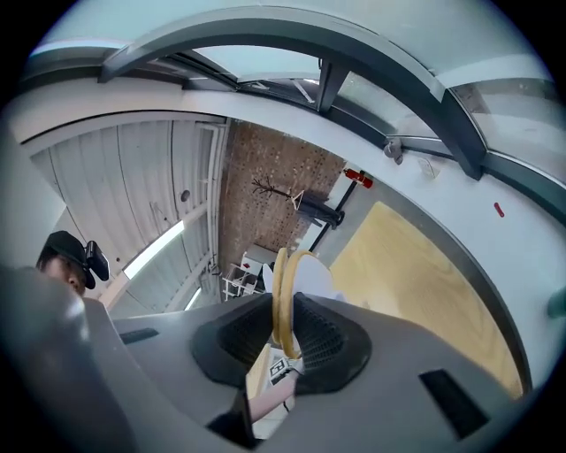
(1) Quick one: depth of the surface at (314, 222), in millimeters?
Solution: Around 2502 mm.
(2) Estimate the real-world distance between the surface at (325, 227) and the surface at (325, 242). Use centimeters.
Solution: Around 35 cm.
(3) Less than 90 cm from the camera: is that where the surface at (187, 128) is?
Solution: No.
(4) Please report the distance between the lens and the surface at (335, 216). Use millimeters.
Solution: Around 2431 mm.
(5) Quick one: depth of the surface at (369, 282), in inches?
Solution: Around 13 in.
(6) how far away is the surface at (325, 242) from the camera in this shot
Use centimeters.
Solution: Around 279 cm.
